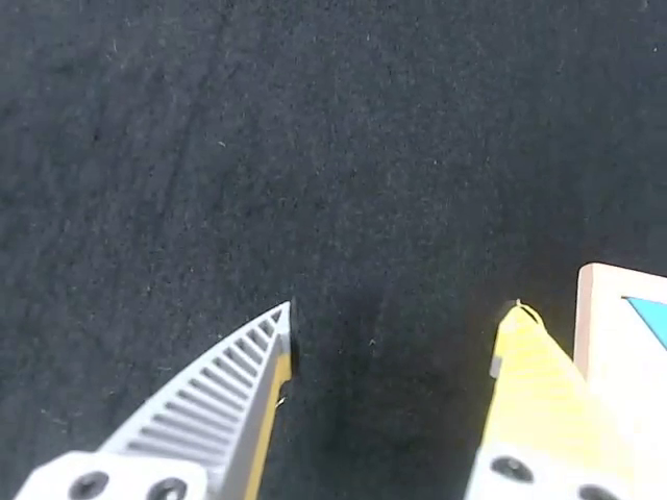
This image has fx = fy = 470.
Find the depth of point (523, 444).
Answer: Roughly 8.2 cm.
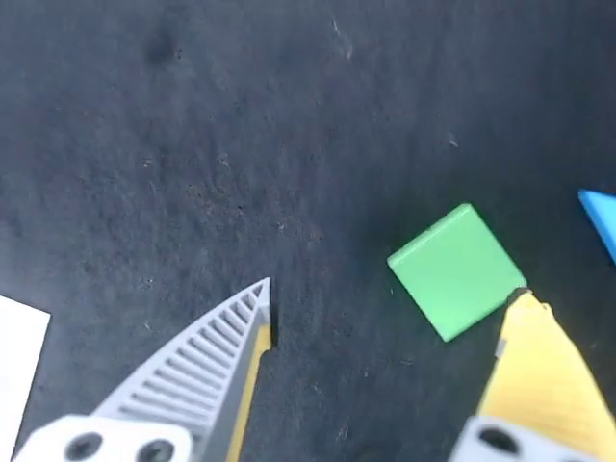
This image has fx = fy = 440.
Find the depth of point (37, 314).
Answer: Roughly 17.3 cm.
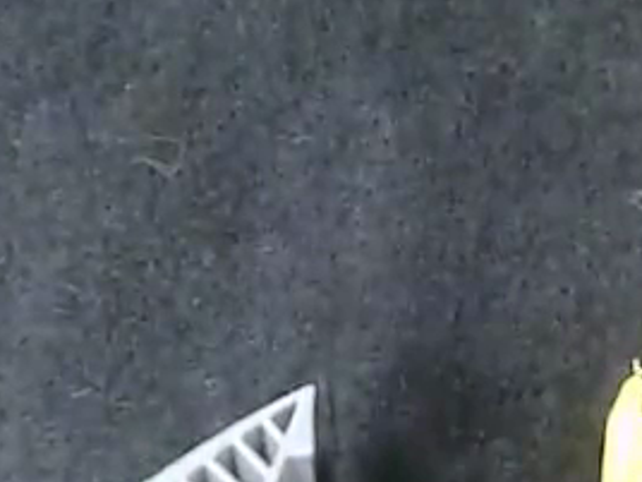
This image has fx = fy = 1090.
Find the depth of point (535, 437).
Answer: Roughly 13.5 cm.
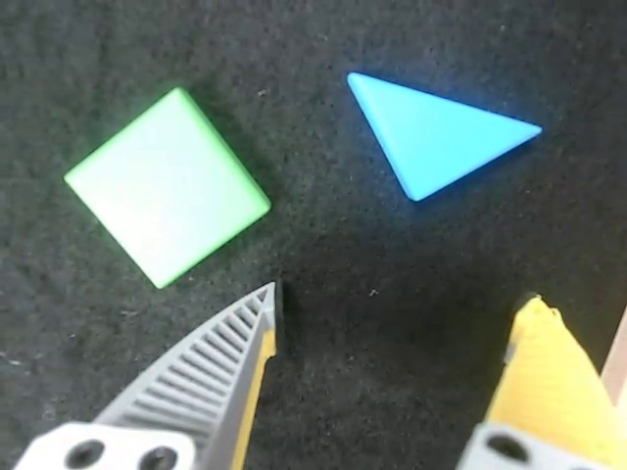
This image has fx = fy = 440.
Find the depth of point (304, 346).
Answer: Roughly 12.7 cm.
